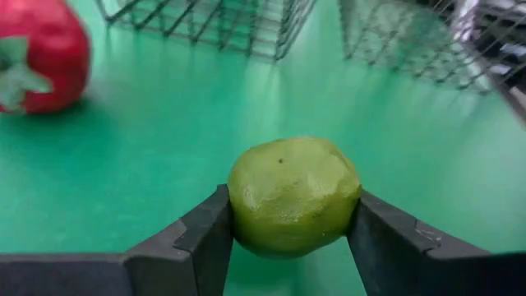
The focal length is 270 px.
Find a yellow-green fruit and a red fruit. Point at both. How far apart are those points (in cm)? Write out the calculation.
Yellow-green fruit: at (294, 187), depth ≈ 8.3 cm
Red fruit: at (44, 69), depth ≈ 12.7 cm
Gap across the image ≈ 12.6 cm
Depth gap = 12.7 - 8.3 = 4.4 cm
Distance = sqrt(gap across the image^2 + depth gap^2) = sqrt(12.6^2 + 4.4^2) = 13.3 cm
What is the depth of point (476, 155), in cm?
21.2
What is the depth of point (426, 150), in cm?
20.3
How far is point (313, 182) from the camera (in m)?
0.084
